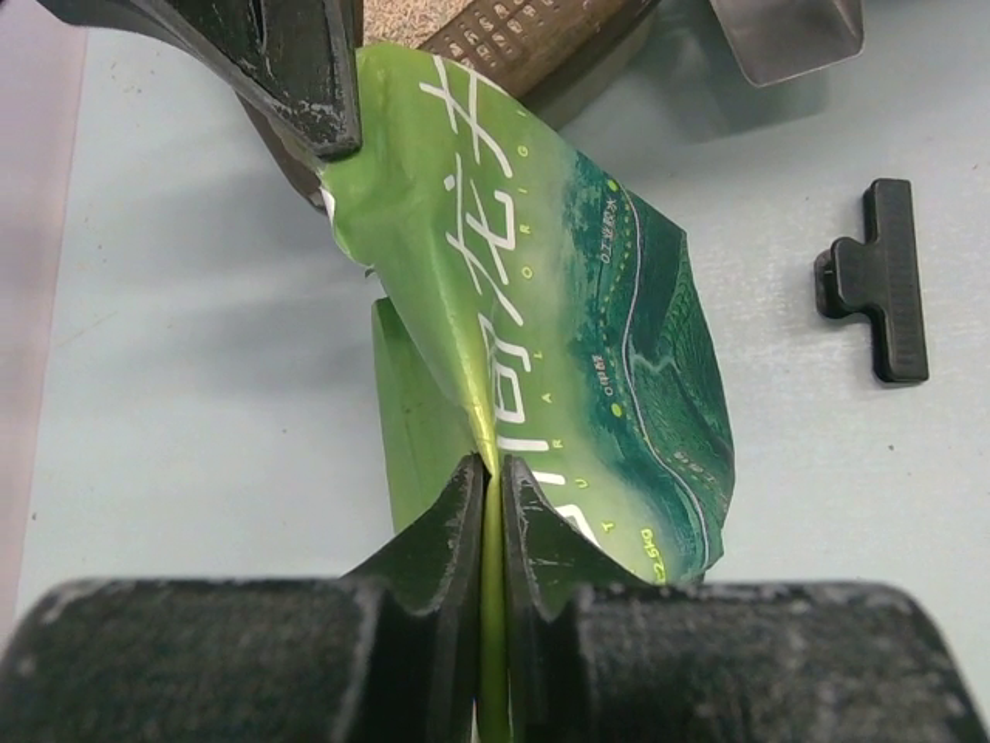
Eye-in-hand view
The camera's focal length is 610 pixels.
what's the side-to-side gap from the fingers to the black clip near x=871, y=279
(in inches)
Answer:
7.1 in to the right
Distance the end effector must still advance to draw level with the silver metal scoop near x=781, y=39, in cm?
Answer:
25.7 cm
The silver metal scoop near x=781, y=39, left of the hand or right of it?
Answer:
right
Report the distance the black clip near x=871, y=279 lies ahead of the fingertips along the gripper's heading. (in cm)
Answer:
13.7 cm
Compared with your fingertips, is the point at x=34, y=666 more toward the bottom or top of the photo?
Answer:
bottom
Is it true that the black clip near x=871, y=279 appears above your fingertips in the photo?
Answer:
yes
